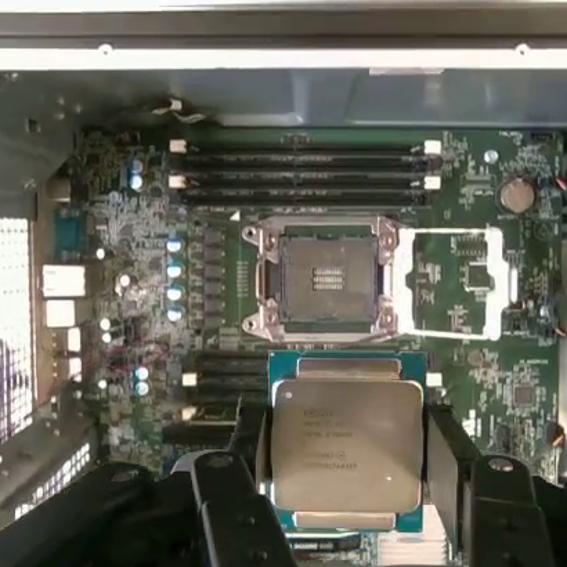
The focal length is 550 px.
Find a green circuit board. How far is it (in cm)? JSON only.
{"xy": [494, 184], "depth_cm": 33.0}
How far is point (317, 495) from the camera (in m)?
0.155
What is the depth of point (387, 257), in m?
0.327
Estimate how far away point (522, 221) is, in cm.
33.1
